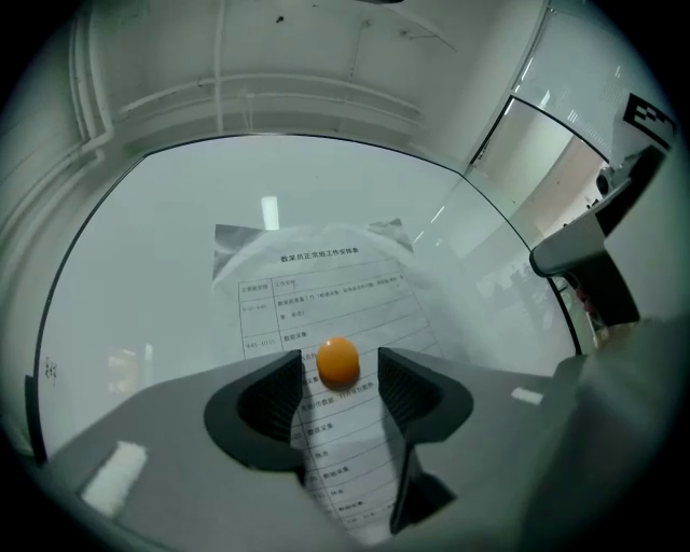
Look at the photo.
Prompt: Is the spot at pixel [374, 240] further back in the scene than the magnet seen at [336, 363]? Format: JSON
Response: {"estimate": true}

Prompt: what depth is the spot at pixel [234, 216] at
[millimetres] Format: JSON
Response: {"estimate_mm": 155}

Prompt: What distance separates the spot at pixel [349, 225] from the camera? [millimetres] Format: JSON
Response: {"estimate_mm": 188}

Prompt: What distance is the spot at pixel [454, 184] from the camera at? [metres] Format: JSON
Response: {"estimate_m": 0.448}

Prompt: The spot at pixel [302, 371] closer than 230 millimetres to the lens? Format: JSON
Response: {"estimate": true}

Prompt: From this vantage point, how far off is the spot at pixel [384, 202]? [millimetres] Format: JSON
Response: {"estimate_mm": 239}

